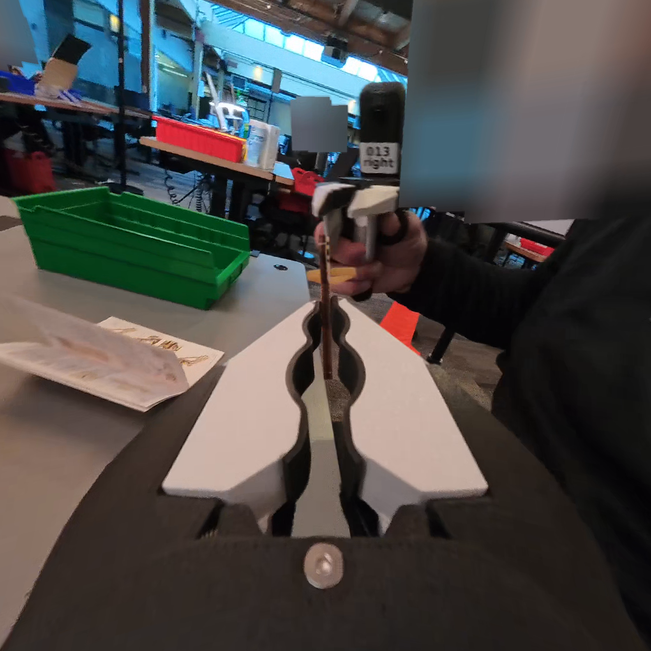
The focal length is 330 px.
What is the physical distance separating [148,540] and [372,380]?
0.06m

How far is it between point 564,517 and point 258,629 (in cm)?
5.4

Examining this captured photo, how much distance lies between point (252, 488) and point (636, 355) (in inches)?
11.36

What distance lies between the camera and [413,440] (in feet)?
0.24

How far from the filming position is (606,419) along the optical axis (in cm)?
22.9

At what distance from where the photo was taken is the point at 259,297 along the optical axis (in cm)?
63.6

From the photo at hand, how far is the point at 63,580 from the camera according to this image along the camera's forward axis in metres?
0.05

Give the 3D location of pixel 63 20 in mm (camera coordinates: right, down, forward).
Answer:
(-3929, -4546, 5131)

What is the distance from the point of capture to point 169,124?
165.6cm

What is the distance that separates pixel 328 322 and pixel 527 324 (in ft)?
1.04

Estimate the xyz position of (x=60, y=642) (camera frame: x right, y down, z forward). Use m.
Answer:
(-0.034, 0.040, 0.041)

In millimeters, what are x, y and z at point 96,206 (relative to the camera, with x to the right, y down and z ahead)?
(-425, -218, 621)

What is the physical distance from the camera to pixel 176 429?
75mm

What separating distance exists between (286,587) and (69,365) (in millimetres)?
360

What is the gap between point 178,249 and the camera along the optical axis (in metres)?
0.48

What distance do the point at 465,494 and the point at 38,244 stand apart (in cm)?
64.3

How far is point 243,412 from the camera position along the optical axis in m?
0.08

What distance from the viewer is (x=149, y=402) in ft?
0.96
